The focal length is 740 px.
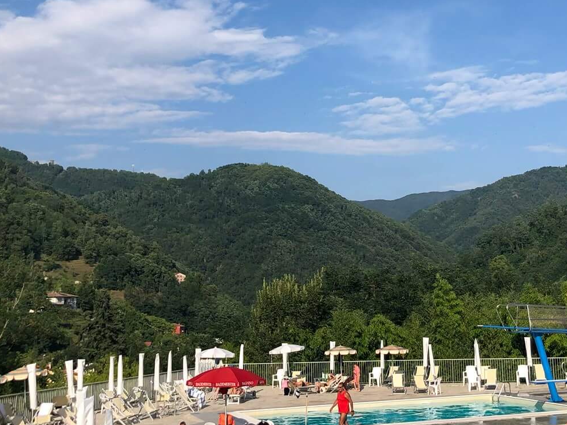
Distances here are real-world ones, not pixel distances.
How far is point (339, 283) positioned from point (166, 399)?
3947 cm

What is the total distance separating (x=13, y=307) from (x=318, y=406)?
74.0 feet

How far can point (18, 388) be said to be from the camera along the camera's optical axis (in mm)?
27153

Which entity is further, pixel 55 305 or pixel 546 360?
pixel 55 305

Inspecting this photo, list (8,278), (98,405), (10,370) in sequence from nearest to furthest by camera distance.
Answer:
(98,405) < (10,370) < (8,278)

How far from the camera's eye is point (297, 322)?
1641 inches

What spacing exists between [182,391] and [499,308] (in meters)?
17.0

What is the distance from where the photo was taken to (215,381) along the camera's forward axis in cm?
1807

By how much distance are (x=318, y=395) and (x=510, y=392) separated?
20.9ft

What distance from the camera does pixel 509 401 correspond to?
77.6 feet

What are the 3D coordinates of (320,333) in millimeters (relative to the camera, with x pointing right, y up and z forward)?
(1775, -5440, 34550)

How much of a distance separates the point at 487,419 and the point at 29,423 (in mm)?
11081

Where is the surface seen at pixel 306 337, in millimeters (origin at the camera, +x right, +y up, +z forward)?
(1183, -5894, 36335)

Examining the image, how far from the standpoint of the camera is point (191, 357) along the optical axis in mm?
45892

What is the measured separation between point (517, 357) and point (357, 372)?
7.04 m

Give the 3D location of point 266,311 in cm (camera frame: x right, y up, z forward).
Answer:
(-81, -539, 4232)

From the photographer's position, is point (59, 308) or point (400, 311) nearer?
point (400, 311)

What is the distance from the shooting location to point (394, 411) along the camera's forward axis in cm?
2389

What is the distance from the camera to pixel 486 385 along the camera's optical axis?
25450mm

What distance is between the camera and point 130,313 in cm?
7398

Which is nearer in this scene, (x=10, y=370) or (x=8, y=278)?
(x=10, y=370)

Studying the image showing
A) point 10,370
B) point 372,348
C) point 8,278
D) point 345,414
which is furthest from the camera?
point 8,278

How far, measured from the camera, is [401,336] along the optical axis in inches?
1282
